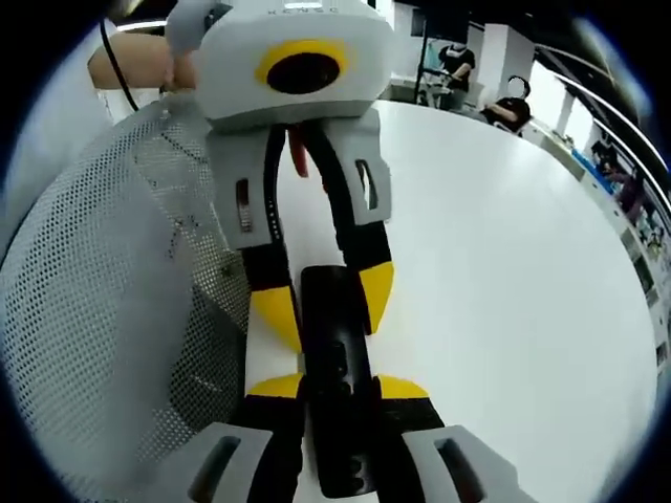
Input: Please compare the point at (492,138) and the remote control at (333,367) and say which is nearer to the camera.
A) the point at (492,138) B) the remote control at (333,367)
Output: B
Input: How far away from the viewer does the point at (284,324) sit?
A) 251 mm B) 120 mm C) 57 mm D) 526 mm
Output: B
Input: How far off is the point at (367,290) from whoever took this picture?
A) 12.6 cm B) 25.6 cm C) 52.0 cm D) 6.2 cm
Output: A
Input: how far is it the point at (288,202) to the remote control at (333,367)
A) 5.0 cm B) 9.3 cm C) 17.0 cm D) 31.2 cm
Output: C
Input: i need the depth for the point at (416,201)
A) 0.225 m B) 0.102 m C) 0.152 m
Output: A
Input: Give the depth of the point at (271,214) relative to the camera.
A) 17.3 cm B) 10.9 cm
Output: B
